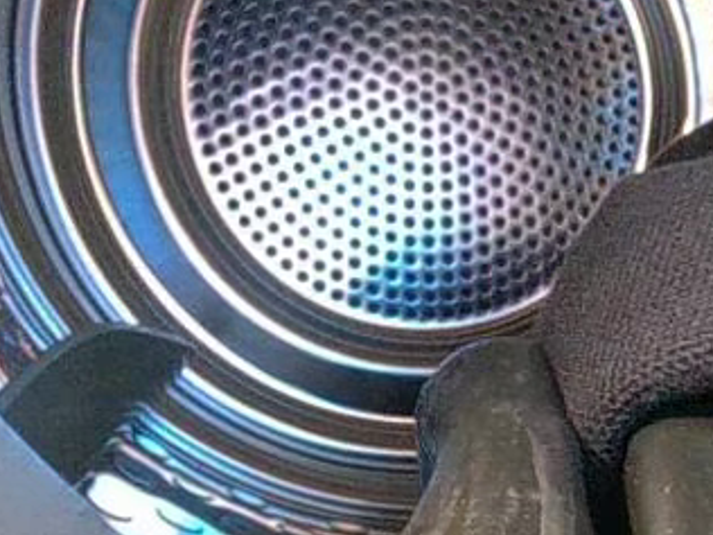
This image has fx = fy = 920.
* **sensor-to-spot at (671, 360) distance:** 7.0cm
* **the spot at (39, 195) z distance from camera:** 58.4cm
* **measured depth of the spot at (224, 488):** 56.3cm
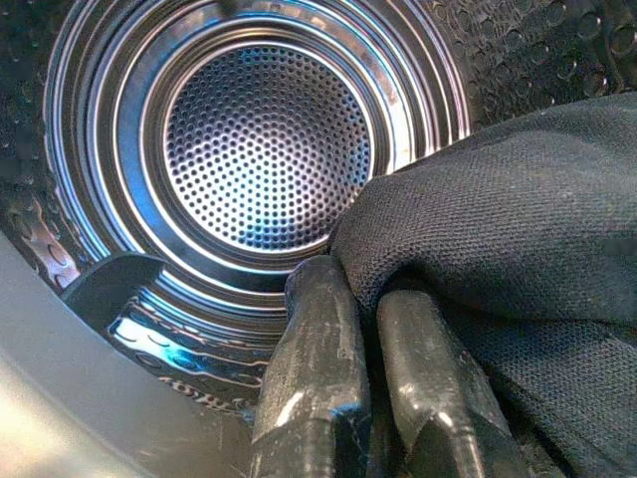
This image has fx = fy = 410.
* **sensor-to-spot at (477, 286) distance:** 7.6cm
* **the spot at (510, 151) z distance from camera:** 8.1cm
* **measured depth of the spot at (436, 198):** 7.7cm
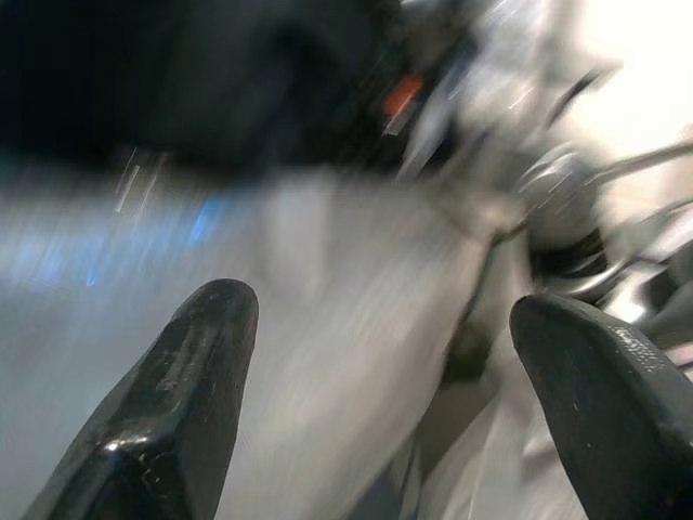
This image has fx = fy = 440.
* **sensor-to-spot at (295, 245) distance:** 22.1cm
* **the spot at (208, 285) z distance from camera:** 9.2cm
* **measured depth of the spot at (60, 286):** 14.8cm
